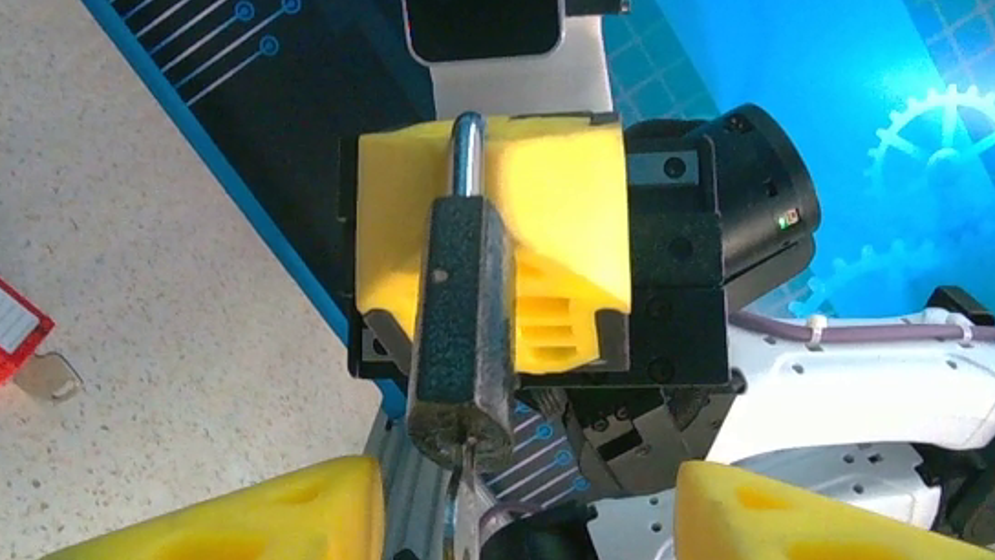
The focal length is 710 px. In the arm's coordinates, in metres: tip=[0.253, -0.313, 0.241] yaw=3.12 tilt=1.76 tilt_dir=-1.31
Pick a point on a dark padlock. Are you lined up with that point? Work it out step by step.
Dark padlock: pixel (463, 379)
Going straight down, the gripper lands at: (488, 523)
Gap right in the picture ≈ -0.020 m
Gap up in the picture ≈ -0.009 m (as if seen from straight overhead; perspective puts the point's pixel above the landing spot)
Picture right, in the arm's axes = (cos(yaw), sin(yaw)) = (cos(3.12), sin(3.12)) = (-1.000, 0.022)
Picture up, in the arm's axes = (-sin(yaw), cos(yaw)) = (-0.022, -1.000)
Move = gap right × picture right + gap up × picture up = -0.020 × (-1.000, 0.022) + (-0.009) × (-0.022, -1.000) = (0.020, 0.009) m
Goal = tip + move = (0.253, -0.313) + (0.020, 0.009) = (0.273, -0.304) m
Distance to move = √(0.020² + 0.009²) = 0.022 m
Lined up (within 0.02 m)? 0.022 ≥ 0.02, so no
